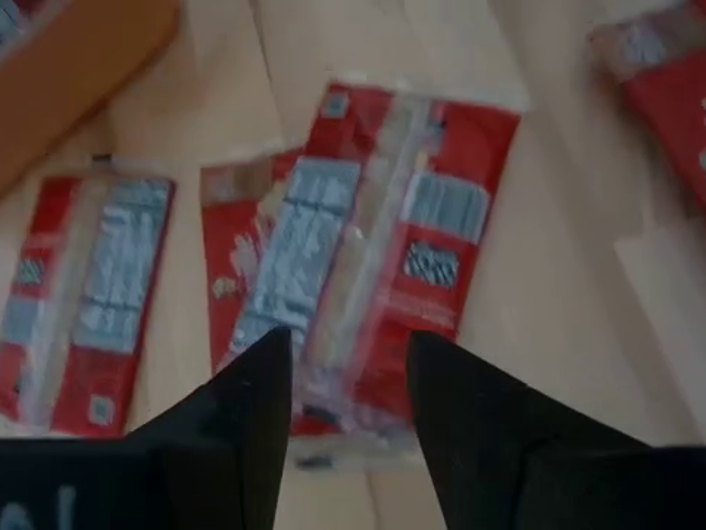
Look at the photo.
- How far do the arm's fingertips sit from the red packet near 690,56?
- Around 20.7 centimeters.
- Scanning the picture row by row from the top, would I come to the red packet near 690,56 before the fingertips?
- Yes.
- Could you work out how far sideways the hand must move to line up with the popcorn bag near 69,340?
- 15.6 centimeters left.
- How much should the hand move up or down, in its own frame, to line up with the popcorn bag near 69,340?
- 8.1 centimeters down.
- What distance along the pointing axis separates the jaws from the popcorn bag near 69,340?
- Around 15.4 centimeters.
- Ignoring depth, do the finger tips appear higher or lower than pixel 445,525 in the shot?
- Higher.
